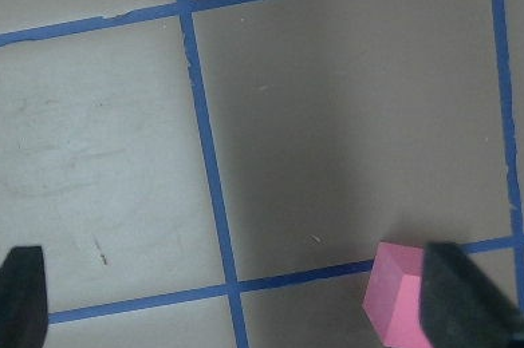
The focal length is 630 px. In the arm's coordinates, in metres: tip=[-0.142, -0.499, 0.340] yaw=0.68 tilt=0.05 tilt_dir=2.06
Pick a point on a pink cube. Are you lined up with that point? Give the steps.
Pink cube: at (393, 296)
Where the gripper would land: (208, 86)
Gap right in the image ≈ 0.133 m
Gap up in the image ≈ -0.152 m
Image right, in the arm's axes = (cos(yaw), sin(yaw)) = (cos(0.68), sin(0.68)) = (0.778, 0.629)
Image up, in the arm's axes = (-sin(yaw), cos(yaw)) = (-0.629, 0.778)
Move = gap right · image right + gap up · image up = 0.133 · (0.778, 0.629) + (-0.152) · (-0.629, 0.778) = (0.199, -0.035) m
Target = tip + move = (-0.142, -0.499) + (0.199, -0.035) = (0.057, -0.534) m
Length of the move = √(0.199² + (-0.035)²) = 0.202 m
Lined up (within 0.02 m)? 0.202 ≥ 0.02, so no
